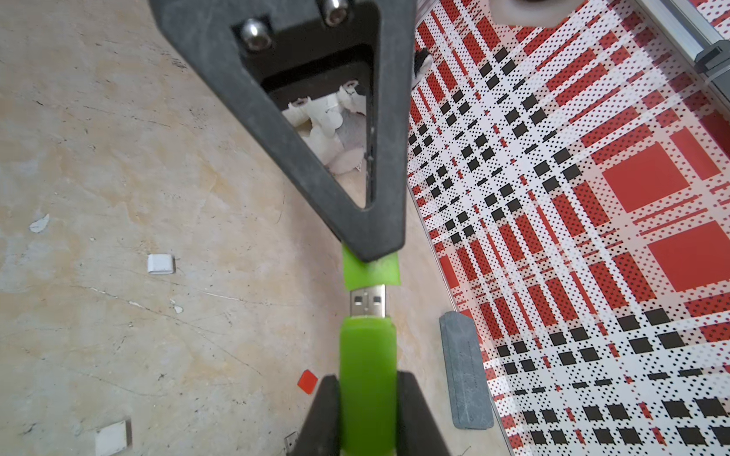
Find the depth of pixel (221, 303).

0.297 meters

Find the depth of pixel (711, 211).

0.371 meters

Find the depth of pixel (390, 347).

0.091 meters

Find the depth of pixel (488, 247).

0.583 meters

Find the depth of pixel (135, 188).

0.292 meters

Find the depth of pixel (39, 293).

0.217 meters

